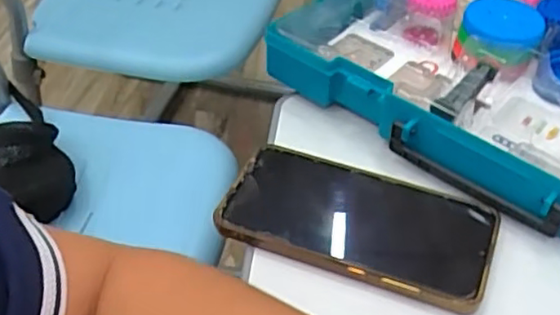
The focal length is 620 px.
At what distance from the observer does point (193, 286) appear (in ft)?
0.925

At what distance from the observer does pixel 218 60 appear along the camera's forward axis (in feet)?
3.153

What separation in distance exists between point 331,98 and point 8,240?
245 mm

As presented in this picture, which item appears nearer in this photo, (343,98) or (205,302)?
(205,302)

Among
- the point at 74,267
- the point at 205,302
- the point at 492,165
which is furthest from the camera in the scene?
the point at 492,165

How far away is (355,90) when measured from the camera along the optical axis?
41.8cm

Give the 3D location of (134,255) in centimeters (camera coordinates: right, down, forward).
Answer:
(-6.9, 4.7, 30.7)

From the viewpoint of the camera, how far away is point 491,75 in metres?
0.409

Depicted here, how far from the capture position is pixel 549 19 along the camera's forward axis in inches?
17.17

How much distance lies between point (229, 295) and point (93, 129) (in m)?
0.625

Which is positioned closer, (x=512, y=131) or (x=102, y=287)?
(x=102, y=287)

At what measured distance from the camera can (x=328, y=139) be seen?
17.32 inches

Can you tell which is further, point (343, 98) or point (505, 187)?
point (343, 98)

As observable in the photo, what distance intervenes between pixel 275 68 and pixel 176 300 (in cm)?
22.5

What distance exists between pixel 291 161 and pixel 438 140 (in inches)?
3.76

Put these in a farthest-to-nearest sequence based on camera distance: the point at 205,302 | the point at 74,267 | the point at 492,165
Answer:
the point at 492,165, the point at 74,267, the point at 205,302

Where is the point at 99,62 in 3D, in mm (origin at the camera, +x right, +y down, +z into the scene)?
(-272, -145, 981)

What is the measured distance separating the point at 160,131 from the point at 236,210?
491 mm

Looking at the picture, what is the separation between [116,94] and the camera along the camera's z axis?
58.44 inches

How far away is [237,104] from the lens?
54.16 inches

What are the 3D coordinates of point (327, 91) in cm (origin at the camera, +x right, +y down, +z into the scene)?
(3.5, -4.6, 43.8)

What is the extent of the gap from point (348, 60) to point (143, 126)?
0.490 m

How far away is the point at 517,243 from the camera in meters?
0.354
